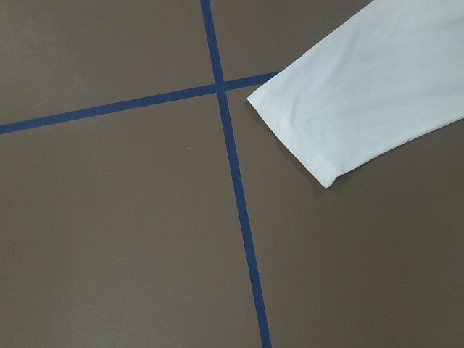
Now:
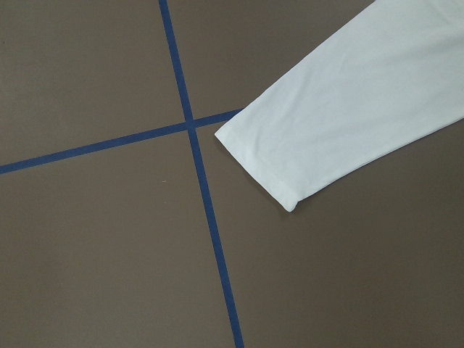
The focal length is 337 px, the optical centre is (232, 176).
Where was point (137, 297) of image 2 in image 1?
[155, 272]
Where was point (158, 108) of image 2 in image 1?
[185, 66]
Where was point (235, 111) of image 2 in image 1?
[271, 74]
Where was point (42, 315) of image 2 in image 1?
[52, 287]
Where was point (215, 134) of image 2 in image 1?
[248, 99]
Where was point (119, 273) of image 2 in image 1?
[136, 246]
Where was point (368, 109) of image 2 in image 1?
[419, 79]
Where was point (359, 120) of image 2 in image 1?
[408, 91]
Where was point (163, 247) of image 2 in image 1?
[185, 220]
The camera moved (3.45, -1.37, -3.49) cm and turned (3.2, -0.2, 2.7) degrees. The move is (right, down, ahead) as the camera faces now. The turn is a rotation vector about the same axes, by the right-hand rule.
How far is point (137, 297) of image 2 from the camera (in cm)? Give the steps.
Match in image 1: (155, 272)
Lens distortion: small
Corrected for the turn = (155, 272) rotated by (-3.2, 0.2, -2.7) degrees = (160, 296)
Parallax in x = 160 - 137 = 23 px
Pixels from centre = 160 - 232 = -72 px
Depth = (focal length · move right - pixels from centre · move ahead) / parallax = (337 · 3.45 - (-72) · (-3.49)) / 23 = (1162.65 - 251.28) / 23 = 911.37 / 23 = 39.6 cm
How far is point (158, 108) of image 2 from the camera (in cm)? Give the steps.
Match in image 1: (185, 66)
Lens distortion: small
Corrected for the turn = (185, 66) rotated by (-3.2, 0.2, -2.7) degrees = (182, 89)
Parallax in x = 182 - 158 = 24 px
Pixels from centre = 182 - 232 = -50 px
Depth = (focal length · move right - pixels from centre · move ahead) / parallax = (337 · 3.45 - (-50) · (-3.49)) / 24 = (1162.65 - 174.5) / 24 = 988.15 / 24 = 41.2 cm
